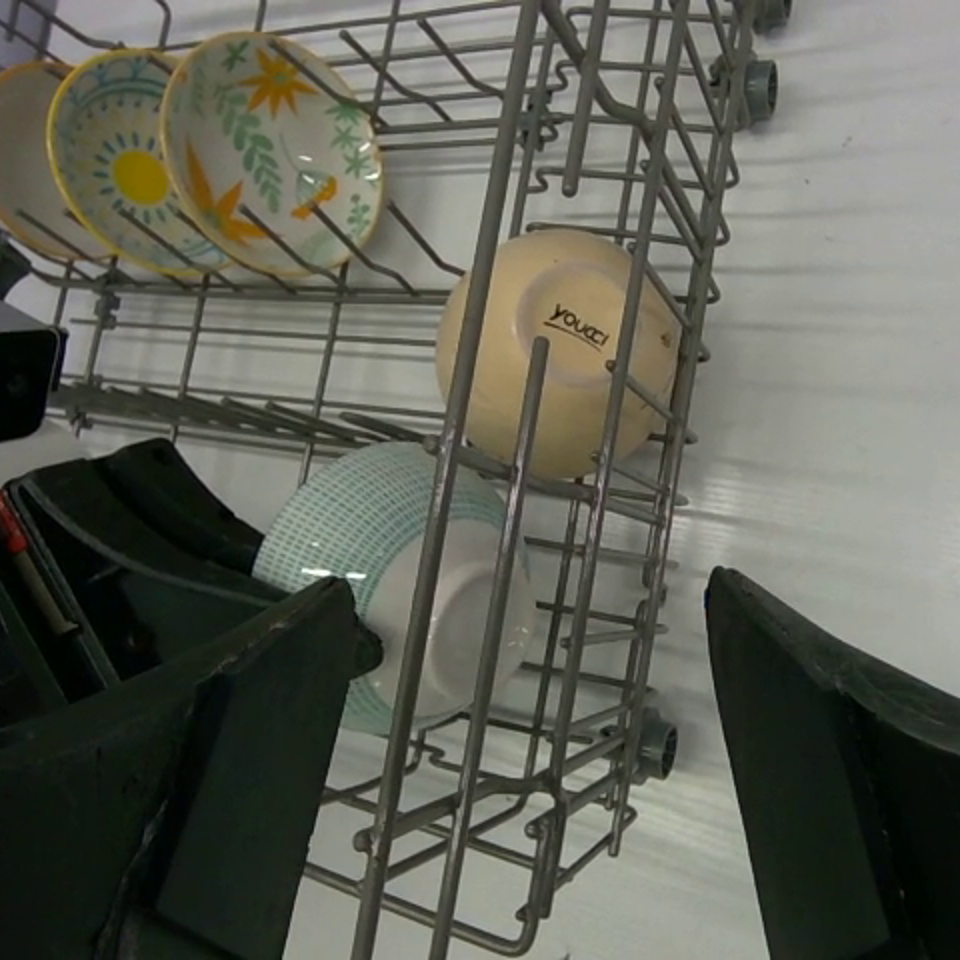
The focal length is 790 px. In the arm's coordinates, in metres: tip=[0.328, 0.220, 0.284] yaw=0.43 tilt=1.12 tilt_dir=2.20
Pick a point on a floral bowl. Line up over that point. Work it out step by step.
Floral bowl: at (271, 151)
Where the gripper would land: (753, 622)
Error right in the image ≈ -0.238 m
Error up in the image ≈ 0.266 m
Image right, in the arm's axes = (cos(yaw), sin(yaw)) = (cos(0.43), sin(0.43)) = (0.909, 0.417)
Image up, in the arm's axes = (-sin(yaw), cos(yaw)) = (-0.417, 0.909)
Move = error right × image right + error up × image up = -0.238 × (0.909, 0.417) + 0.266 × (-0.417, 0.909) = (-0.327, 0.143) m
Target = tip + move = (0.328, 0.220) + (-0.327, 0.143) = (0.001, 0.363) m
Distance to move = √((-0.327)² + 0.143²) = 0.357 m
Lined up before moving (within 0.02 m)? 0.357 ≥ 0.02, so no
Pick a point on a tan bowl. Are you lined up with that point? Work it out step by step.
Tan bowl: at (561, 281)
Where the gripper would land: (753, 622)
Error right in the image ≈ -0.044 m
Error up in the image ≈ 0.127 m
Image right, in the arm's axes = (cos(yaw), sin(yaw)) = (cos(0.43), sin(0.43)) = (0.909, 0.417)
Image up, in the arm's axes = (-sin(yaw), cos(yaw)) = (-0.417, 0.909)
Move = error right × image right + error up × image up = -0.044 × (0.909, 0.417) + 0.127 × (-0.417, 0.909) = (-0.093, 0.097) m
Target = tip + move = (0.328, 0.220) + (-0.093, 0.097) = (0.235, 0.317) m
Distance to move = √((-0.093)² + 0.097²) = 0.134 m
Lined up (within 0.02 m)? 0.134 ≥ 0.02, so no
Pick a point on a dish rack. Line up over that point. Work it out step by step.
Dish rack: at (575, 129)
Where the gripper would land: (753, 622)
Error right in the image ≈ -0.007 m
Error up in the image ≈ 0.131 m
Image right, in the arm's axes = (cos(yaw), sin(yaw)) = (cos(0.43), sin(0.43)) = (0.909, 0.417)
Image up, in the arm's axes = (-sin(yaw), cos(yaw)) = (-0.417, 0.909)
Move = error right × image right + error up × image up = -0.007 × (0.909, 0.417) + 0.131 × (-0.417, 0.909) = (-0.061, 0.116) m
Target = tip + move = (0.328, 0.220) + (-0.061, 0.116) = (0.267, 0.336) m
Distance to move = √((-0.061)² + 0.116²) = 0.131 m
Lined up before moving (within 0.02 m)? 0.131 ≥ 0.02, so no
